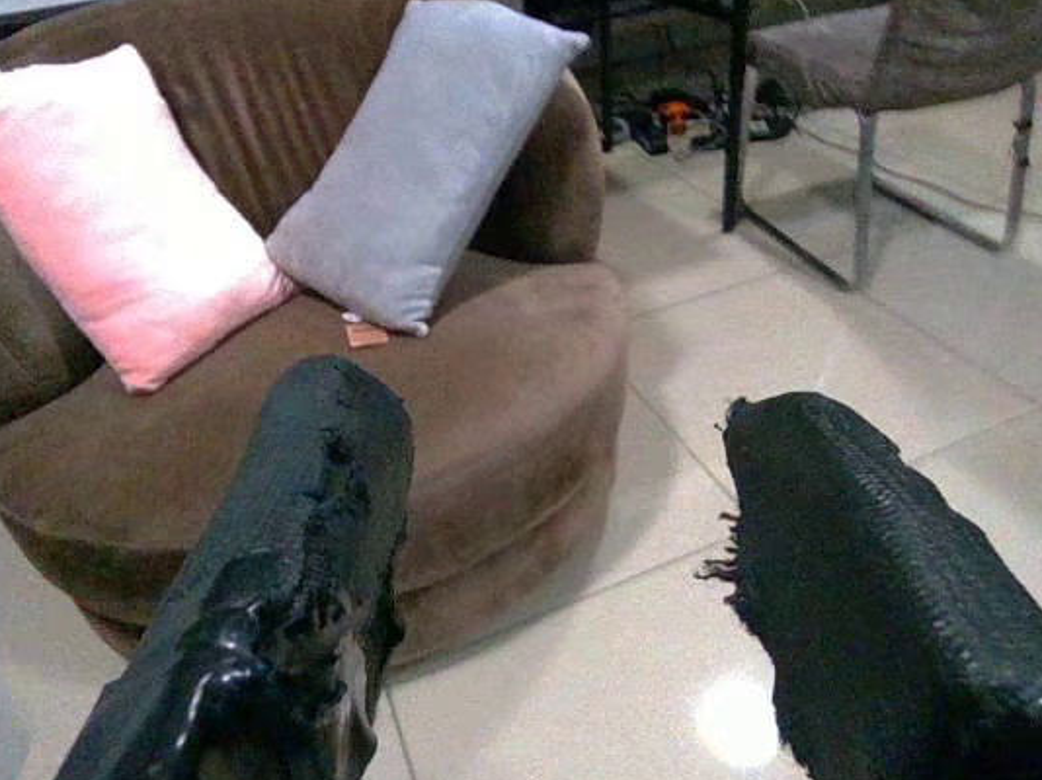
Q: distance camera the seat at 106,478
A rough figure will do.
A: Approximately 80 centimetres.
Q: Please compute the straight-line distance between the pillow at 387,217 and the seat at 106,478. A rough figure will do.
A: Approximately 40 centimetres.
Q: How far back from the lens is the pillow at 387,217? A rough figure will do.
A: Approximately 88 centimetres.
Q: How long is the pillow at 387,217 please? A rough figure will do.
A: Approximately 39 centimetres.
